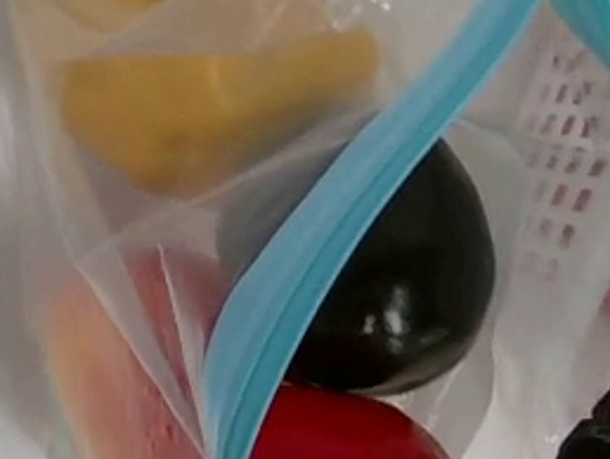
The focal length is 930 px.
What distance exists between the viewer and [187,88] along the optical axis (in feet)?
0.75

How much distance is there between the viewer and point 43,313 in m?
0.28

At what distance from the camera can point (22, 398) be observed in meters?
0.29

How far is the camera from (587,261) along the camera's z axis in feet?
0.82

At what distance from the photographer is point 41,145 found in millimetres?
266

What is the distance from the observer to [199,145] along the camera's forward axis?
0.23 metres

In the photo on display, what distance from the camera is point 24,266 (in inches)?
10.95

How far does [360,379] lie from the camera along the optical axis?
0.19 metres

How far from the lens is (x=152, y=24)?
0.790 ft
